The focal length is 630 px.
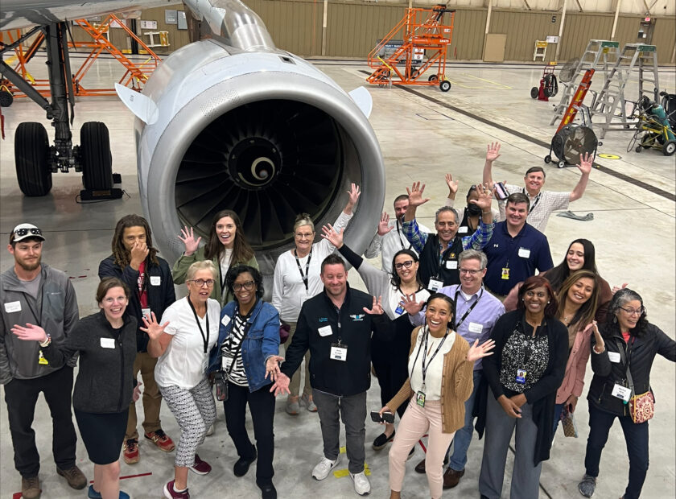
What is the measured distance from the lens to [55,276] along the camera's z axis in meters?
3.89

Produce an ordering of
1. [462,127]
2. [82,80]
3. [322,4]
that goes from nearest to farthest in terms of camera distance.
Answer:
[462,127] < [82,80] < [322,4]

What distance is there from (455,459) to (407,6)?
106ft

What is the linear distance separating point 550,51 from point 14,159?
32797mm

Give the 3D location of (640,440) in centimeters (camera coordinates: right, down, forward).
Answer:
(191, 121, 397)

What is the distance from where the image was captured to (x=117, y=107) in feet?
55.2

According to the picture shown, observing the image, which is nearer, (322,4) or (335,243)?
(335,243)

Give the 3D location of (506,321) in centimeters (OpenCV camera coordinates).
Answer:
(101, 43, 377)

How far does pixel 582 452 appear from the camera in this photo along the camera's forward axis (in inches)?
182

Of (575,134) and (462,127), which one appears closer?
(575,134)

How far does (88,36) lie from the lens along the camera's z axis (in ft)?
98.3

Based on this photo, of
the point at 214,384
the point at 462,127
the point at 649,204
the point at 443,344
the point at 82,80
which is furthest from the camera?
the point at 82,80

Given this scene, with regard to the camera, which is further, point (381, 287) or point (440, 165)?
point (440, 165)

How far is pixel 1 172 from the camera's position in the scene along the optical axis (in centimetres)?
1055

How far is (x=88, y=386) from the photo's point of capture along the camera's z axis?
11.6 feet

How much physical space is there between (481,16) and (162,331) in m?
34.9

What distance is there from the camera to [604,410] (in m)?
4.04

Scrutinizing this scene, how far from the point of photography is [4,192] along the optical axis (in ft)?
31.3

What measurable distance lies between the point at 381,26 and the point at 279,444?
31.6m

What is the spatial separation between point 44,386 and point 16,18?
2.98m

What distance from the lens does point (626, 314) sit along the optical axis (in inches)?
152

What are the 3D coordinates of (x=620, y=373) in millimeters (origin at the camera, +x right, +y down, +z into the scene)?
(1776, 780, 3943)

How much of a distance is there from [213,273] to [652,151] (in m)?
13.6
